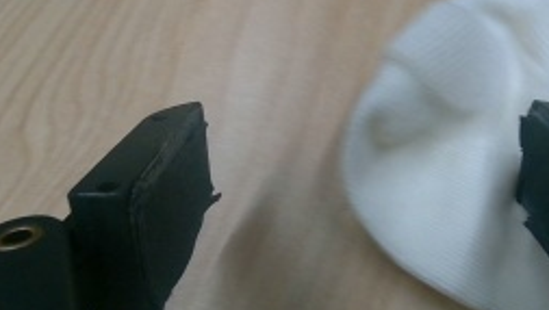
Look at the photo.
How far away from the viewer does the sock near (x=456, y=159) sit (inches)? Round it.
4 in or so.
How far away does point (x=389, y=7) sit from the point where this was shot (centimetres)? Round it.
Estimated at 14 cm.
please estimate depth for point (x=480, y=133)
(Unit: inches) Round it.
The depth is 4 in.
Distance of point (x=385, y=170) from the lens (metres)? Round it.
It's roughly 0.10 m from the lens.
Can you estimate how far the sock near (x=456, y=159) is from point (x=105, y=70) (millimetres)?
Approximately 102 mm.
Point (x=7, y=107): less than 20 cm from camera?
yes
